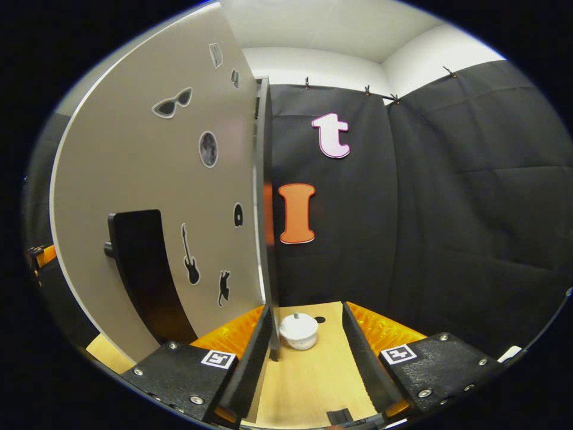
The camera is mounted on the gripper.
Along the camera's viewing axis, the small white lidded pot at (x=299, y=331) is 0.535 m out.
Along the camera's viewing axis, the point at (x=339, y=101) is 0.933 m out.
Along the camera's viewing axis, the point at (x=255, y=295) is 0.394 m out.
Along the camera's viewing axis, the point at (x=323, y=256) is 0.957 m out.
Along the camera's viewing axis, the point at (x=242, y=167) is 0.355 m out.
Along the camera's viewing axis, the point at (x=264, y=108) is 0.385 m out.
